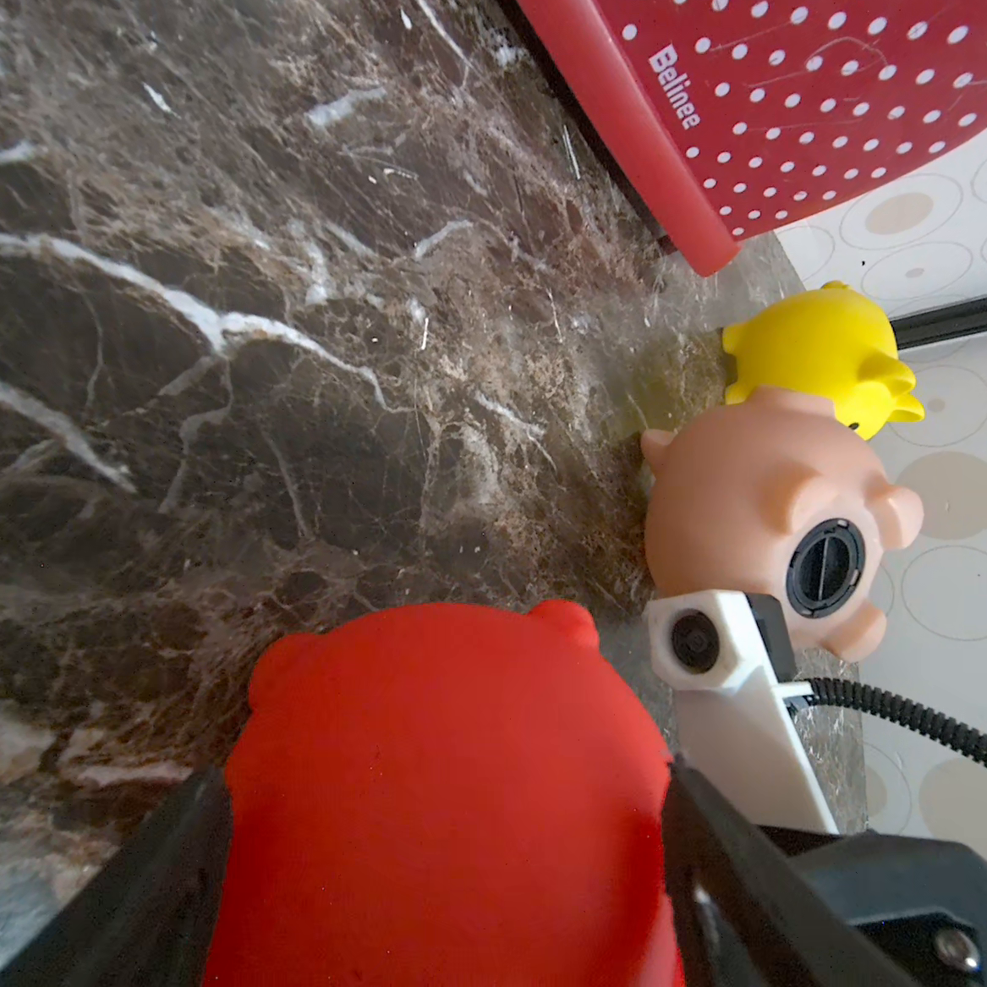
A robot reported the yellow piggy bank @ x=819, y=343 as the more distant object compared with the peach piggy bank @ x=780, y=512. Was that report accurate?
Answer: Yes.
Tearing strips off a print of this image starting at its top, which of the yellow piggy bank @ x=819, y=343 or the red piggy bank @ x=446, y=773 is torn away first?
Answer: The yellow piggy bank.
If the arm was aimed at the red piggy bank @ x=446, y=773 but stopped at the yellow piggy bank @ x=819, y=343, on which side of its target did it miss, right or left?
Answer: Right.
If a robot wrongly reported which side of the red piggy bank @ x=446, y=773 the peach piggy bank @ x=780, y=512 is on, what did it report, left or right?
Answer: Left.
Making a collage where they overlap and the real depth order is kept, which of the peach piggy bank @ x=780, y=512 or the yellow piggy bank @ x=819, y=343 goes in front?
Answer: The peach piggy bank.
